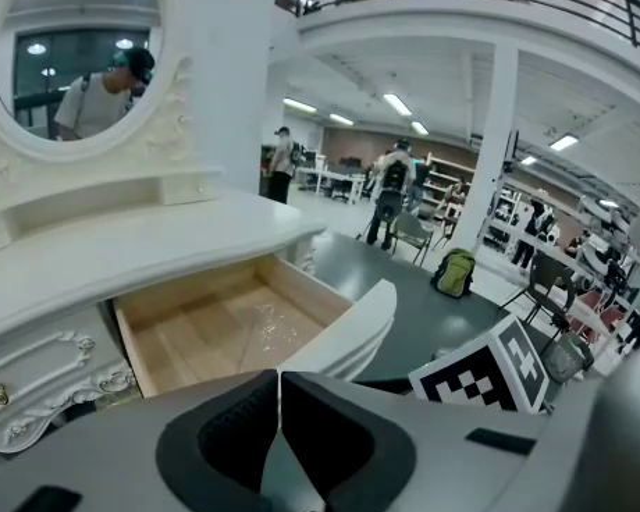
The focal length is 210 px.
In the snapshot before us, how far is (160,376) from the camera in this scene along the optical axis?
0.211 meters

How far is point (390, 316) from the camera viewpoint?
26.7cm

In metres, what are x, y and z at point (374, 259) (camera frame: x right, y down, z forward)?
(0.619, 0.036, 2.387)

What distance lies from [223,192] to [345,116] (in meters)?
5.711

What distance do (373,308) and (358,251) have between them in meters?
2.301

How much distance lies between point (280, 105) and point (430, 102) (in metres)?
2.899

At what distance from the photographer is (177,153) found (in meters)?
0.485

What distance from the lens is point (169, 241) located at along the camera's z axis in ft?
0.927

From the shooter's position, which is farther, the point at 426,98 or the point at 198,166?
the point at 426,98

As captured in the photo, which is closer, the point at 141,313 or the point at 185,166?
the point at 141,313

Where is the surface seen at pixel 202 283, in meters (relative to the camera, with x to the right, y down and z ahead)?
(-0.230, 0.053, 0.369)

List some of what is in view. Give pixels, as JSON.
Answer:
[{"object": "carved side drawer", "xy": [9, 381]}]

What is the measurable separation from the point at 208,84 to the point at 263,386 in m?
0.795

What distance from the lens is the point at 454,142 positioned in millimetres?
4822

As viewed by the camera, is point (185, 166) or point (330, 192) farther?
point (330, 192)

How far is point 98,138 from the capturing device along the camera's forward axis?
0.970ft

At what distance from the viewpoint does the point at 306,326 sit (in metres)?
0.379

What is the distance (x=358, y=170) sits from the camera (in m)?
5.280
